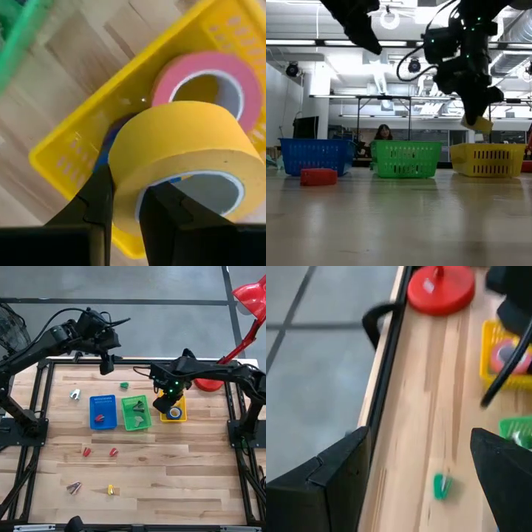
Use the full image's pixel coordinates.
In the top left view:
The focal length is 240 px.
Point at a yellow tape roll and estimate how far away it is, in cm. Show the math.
Location: (187, 160)
Opposite edges: (114, 184), (254, 148)
Span in the image = √((254 - 114)² + (184 - 148)²) = 145 px
Real span ≈ 5.0 cm
Depth = focal length × real span / span in the image = 240 × 5.0 / 145 = 8.3 cm
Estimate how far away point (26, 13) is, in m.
0.125
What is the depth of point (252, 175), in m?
0.086
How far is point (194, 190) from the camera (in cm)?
10.5
